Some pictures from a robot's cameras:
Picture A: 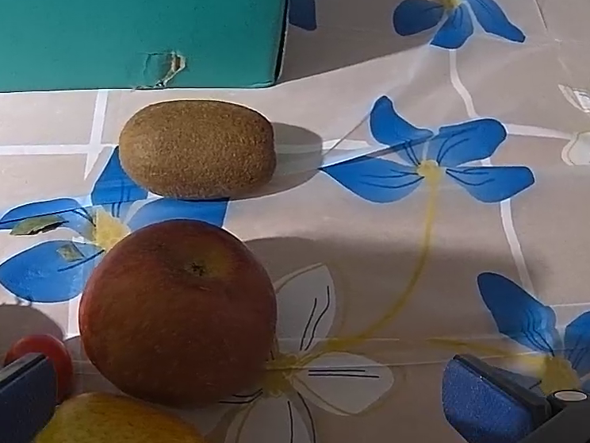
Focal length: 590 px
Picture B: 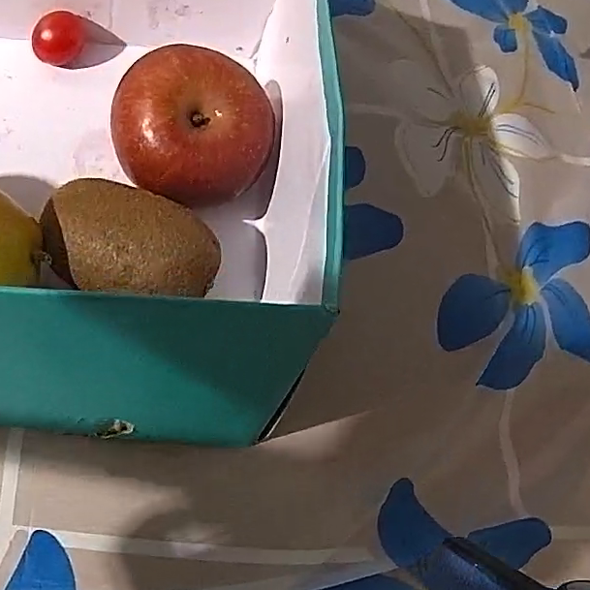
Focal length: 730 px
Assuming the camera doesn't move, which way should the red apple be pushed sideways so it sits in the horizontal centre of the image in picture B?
right
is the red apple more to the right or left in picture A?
left
